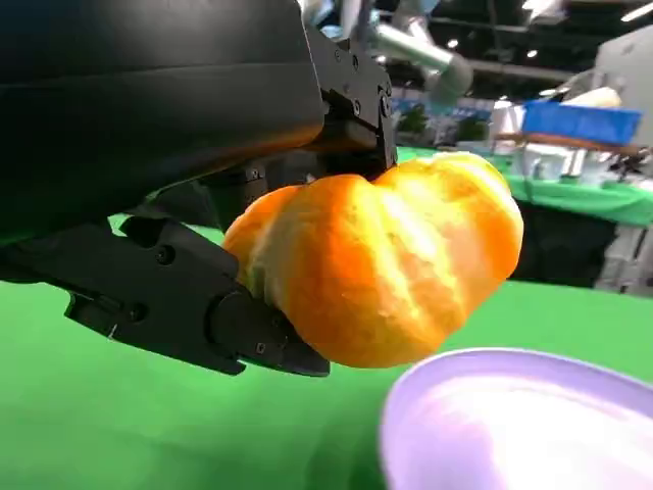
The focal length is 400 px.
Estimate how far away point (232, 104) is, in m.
0.069
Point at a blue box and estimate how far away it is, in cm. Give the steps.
Position in the image: (613, 127)
Opposite edges: (579, 138), (583, 108)
Apparent span = √((583 − 579)² + (138 − 108)²) = 30 px
True span ≈ 6.9 cm
Depth = focal length × true span / apparent span = 400 × 6.9 / 30 = 92.0 cm
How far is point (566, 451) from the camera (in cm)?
20.6
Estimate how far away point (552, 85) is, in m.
5.156
